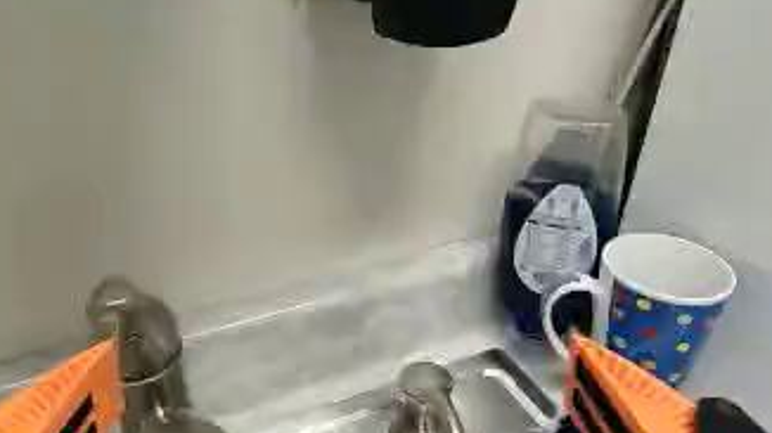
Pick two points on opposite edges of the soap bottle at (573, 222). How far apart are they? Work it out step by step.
Actual span ≈ 9.0 cm
Endpoints: (504, 214), (617, 228)
Span in pixels = √((617 − 504)² + (228 − 214)²) = 114 px
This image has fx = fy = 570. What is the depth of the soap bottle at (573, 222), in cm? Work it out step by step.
Distance = focal length × actual span / span in pixels = 570 × 9.0 / 114 = 45.0 cm
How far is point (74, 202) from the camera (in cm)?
37.5
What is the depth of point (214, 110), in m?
0.38
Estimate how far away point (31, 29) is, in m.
0.32
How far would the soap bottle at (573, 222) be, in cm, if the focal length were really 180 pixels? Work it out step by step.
Distance = focal length × actual span / span in pixels = 180 × 9.0 / 114 = 14.2 cm
